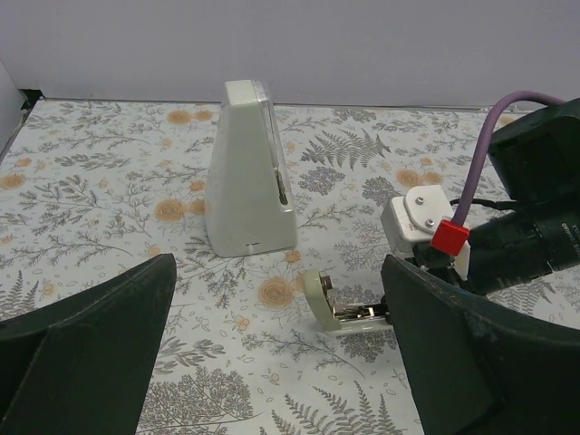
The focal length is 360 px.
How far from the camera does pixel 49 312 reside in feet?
0.276

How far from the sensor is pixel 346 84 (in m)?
0.651

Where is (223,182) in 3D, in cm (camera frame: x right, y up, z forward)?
(-6.0, 3.8, 35.6)

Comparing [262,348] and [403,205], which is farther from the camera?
[262,348]

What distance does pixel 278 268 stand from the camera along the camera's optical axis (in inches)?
17.01

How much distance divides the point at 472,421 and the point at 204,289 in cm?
35.3

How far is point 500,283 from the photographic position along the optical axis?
27.9 centimetres

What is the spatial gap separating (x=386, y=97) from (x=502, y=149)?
46.2 centimetres

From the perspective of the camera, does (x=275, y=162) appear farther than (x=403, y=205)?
Yes

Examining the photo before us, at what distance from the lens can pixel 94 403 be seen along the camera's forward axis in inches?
3.39

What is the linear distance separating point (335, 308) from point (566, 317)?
0.299 metres

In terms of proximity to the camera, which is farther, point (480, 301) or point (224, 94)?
point (224, 94)

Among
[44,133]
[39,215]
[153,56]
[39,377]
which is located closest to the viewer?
[39,377]

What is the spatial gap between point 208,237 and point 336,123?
32.5 cm

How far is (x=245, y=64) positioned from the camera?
23.90 inches

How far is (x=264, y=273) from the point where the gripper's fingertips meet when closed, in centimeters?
28.2

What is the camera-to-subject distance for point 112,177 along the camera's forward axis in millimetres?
500

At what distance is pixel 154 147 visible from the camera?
54.5 cm

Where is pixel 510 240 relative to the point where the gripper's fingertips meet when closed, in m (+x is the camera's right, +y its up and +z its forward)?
(0.176, 0.003, 0.120)

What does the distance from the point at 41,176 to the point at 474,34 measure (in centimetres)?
72.0

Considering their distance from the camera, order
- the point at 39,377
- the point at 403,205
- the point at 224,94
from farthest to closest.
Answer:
the point at 224,94, the point at 403,205, the point at 39,377

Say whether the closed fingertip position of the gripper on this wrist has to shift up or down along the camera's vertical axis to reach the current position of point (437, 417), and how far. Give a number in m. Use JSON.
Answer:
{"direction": "down", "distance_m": 0.037}

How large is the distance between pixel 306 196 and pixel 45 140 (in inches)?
15.94

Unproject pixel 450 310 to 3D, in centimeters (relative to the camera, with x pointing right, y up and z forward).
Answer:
(4.3, -2.3, 9.1)

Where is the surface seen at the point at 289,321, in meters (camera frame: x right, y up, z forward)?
(0.007, -0.111, 0.392)

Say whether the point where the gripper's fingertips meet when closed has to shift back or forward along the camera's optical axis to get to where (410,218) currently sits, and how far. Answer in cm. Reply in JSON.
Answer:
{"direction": "forward", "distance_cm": 9.6}

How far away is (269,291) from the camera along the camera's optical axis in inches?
16.24
